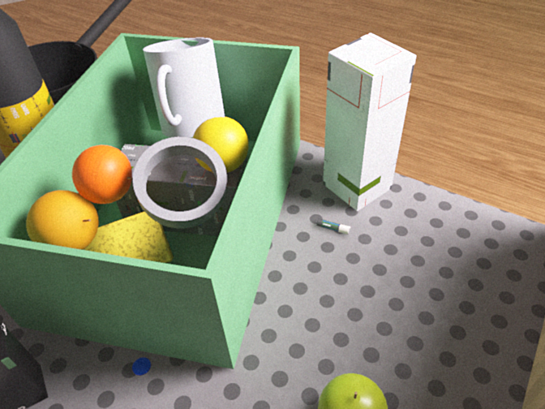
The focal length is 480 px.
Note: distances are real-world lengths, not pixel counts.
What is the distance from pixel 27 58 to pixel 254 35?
203.7 cm

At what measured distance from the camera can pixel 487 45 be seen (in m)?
2.321

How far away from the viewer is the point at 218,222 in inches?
24.24

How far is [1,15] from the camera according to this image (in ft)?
1.841

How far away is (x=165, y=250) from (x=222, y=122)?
0.164 metres

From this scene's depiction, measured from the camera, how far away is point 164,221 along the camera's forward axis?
488 millimetres

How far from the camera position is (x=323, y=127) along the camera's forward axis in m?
1.936

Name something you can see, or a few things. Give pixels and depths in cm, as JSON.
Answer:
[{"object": "box", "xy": [365, 117], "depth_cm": 54.8}, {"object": "mug", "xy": [184, 84], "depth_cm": 61.0}, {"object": "battery", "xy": [333, 226], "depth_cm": 63.1}]

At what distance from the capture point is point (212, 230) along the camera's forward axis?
2.064 ft

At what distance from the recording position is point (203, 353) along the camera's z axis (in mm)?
500

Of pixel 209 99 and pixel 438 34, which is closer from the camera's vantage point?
pixel 209 99

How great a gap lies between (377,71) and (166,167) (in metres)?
0.276

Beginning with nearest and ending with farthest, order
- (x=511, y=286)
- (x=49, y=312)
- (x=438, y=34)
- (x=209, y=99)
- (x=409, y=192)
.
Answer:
(x=49, y=312)
(x=511, y=286)
(x=209, y=99)
(x=409, y=192)
(x=438, y=34)

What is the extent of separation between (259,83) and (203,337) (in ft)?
1.239

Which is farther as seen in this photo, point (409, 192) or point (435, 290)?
point (409, 192)

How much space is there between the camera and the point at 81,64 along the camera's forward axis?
864 millimetres

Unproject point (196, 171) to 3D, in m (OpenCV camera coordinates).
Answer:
(-0.093, -0.040, 0.585)

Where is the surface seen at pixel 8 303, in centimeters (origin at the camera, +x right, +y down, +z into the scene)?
(-28.4, 10.6, 51.9)
